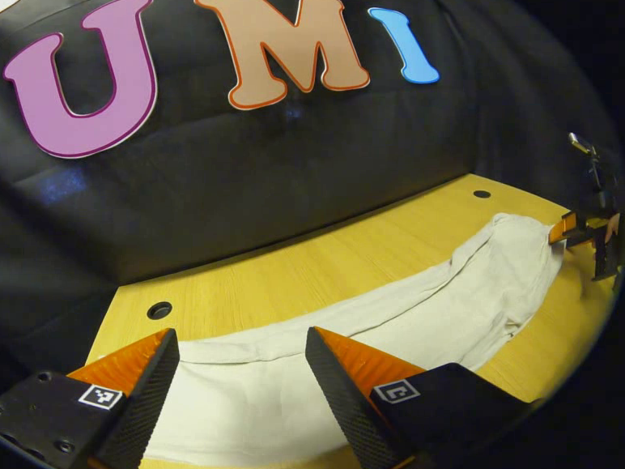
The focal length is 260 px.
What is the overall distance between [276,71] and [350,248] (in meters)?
0.409

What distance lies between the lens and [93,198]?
33.6cm

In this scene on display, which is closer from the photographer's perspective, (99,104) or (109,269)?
(99,104)

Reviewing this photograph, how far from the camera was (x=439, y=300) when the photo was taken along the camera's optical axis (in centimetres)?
33.7

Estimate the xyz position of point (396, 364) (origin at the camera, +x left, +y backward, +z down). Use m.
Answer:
(-0.044, -0.105, 0.068)

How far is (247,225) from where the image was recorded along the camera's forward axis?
515 millimetres

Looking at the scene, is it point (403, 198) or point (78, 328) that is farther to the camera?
point (403, 198)

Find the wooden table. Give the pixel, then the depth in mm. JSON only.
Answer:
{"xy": [308, 264], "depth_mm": 508}

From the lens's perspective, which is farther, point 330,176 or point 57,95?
point 330,176

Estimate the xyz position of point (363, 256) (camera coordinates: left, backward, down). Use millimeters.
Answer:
(-102, -499, 48)

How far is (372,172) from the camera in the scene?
22.68 inches

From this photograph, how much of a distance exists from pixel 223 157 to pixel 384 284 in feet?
1.199

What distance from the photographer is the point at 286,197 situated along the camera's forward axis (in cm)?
51.8

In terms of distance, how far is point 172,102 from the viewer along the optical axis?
31.6cm

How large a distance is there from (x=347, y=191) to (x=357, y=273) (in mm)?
221

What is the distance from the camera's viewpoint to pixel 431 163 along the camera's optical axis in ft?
2.170

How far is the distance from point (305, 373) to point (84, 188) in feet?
1.597

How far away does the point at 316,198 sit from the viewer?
1.804 feet
